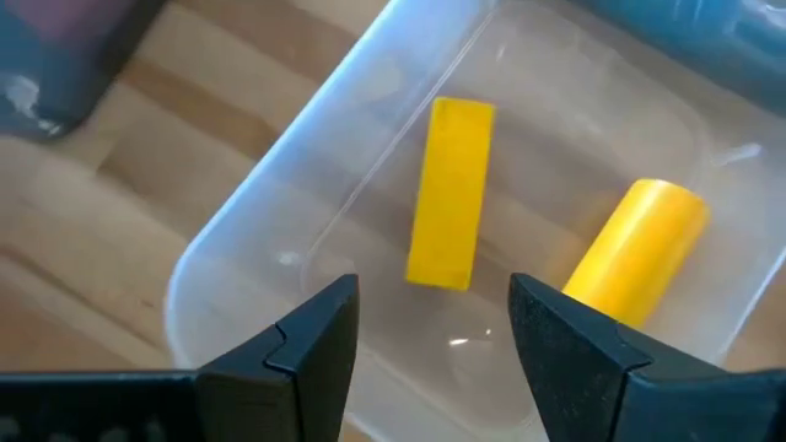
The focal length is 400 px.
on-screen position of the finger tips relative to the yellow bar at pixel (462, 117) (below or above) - Below.
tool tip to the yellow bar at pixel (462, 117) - 3.2 in.
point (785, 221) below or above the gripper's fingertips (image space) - Above.
